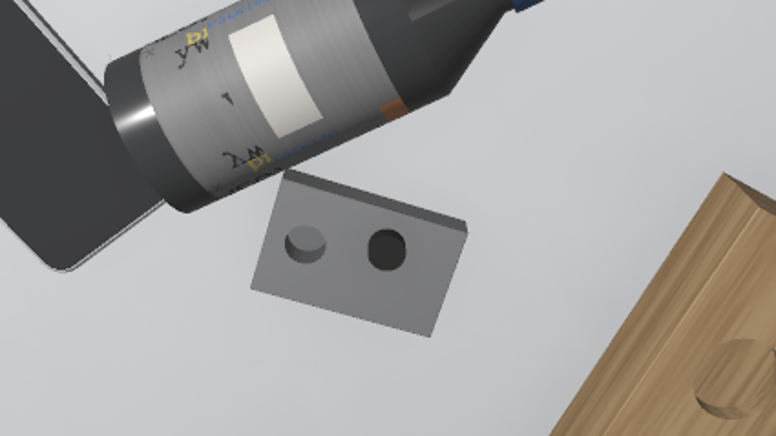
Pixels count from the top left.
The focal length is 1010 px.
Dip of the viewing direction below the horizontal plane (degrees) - 70 degrees
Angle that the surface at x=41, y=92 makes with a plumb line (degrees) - 90 degrees
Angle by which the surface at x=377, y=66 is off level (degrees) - 10 degrees
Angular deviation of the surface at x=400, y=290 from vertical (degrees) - 90 degrees
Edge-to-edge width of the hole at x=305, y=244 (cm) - 2 cm
